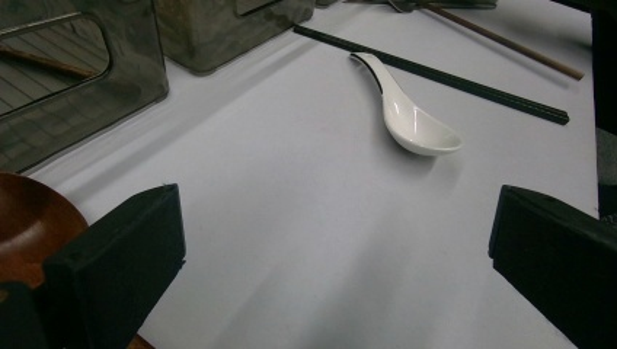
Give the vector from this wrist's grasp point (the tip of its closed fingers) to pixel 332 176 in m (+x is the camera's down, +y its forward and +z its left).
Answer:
(-0.006, 0.071, -0.004)

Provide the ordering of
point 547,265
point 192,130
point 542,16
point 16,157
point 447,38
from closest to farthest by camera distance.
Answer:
point 547,265
point 16,157
point 192,130
point 447,38
point 542,16

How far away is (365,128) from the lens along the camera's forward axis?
0.708 ft

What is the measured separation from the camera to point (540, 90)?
28.7 cm

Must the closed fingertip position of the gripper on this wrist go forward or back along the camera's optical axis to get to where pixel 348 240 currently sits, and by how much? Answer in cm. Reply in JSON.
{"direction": "forward", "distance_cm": 4.6}

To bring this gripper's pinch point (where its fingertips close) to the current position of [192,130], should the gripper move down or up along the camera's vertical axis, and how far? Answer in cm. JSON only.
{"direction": "up", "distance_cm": 3.4}

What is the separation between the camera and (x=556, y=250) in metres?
0.067

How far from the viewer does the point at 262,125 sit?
20.2 centimetres

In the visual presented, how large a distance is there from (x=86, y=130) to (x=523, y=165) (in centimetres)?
27.3

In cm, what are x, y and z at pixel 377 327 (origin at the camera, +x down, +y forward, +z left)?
(6.6, 13.5, -3.0)

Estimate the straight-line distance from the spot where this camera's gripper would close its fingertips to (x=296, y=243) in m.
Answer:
0.050

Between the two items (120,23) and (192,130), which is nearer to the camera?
(120,23)

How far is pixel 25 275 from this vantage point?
123 millimetres

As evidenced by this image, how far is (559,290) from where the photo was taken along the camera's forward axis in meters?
0.068

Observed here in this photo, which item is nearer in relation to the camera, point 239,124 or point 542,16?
point 239,124

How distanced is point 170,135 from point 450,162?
0.177 metres

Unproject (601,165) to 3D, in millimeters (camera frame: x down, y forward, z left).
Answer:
(-7, 243, -227)

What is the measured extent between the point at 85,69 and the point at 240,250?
0.171 meters

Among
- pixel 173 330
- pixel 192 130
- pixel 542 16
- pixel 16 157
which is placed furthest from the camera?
pixel 542 16

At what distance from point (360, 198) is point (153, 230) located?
12.5cm

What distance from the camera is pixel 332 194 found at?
0.578 ft

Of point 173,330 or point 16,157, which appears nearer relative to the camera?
point 173,330

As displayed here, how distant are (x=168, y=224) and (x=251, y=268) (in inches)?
2.89

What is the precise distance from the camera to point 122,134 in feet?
0.588

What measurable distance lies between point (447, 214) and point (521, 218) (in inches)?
4.30

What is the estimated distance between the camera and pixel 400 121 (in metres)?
0.206

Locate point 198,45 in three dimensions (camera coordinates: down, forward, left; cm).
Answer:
(-8.5, 20.7, 7.2)
